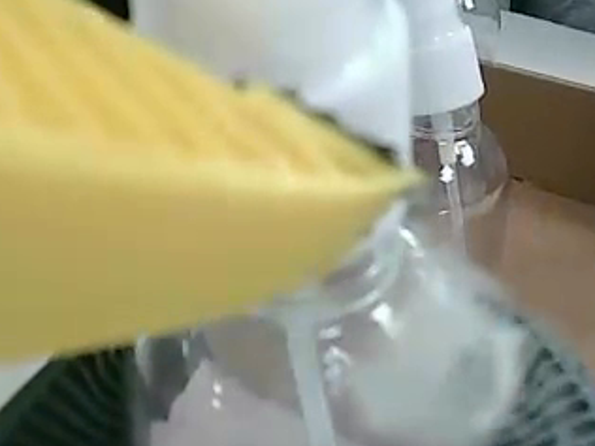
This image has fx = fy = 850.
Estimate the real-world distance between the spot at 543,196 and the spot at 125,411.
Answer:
32.1 cm
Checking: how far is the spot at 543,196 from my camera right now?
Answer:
38.9 cm
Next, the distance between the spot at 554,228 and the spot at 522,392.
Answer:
29.9 cm
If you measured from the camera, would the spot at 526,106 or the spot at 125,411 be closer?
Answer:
the spot at 125,411
